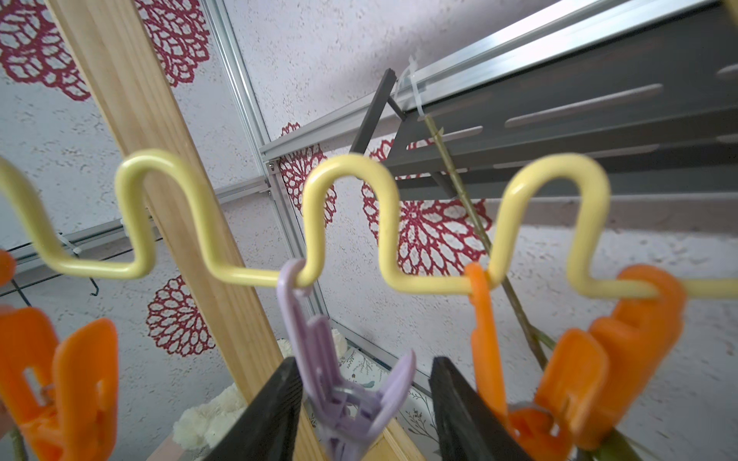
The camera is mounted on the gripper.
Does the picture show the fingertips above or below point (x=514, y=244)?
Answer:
below
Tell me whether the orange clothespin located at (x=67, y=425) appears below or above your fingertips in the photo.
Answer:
below
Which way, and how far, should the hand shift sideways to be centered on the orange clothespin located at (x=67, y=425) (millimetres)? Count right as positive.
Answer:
-97
